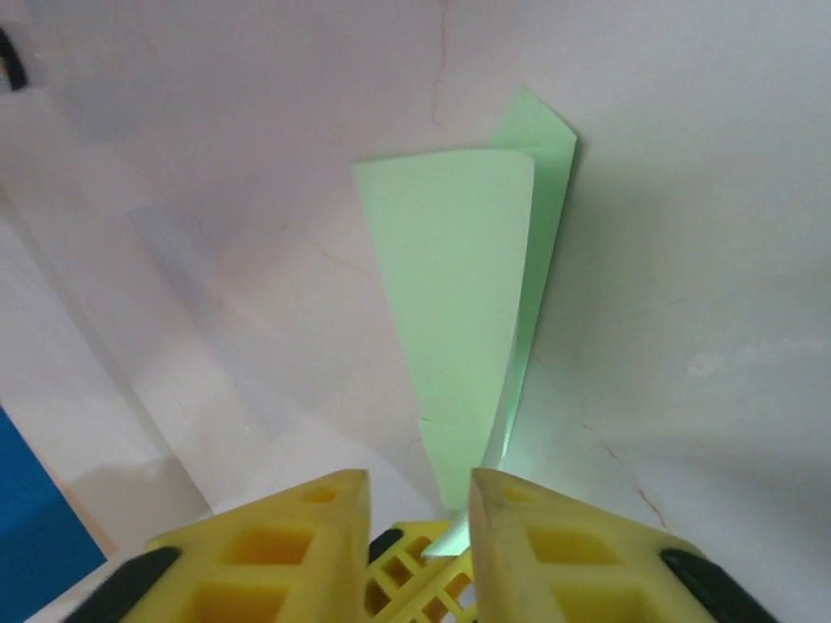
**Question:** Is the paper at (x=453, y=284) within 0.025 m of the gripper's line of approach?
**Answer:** Yes.

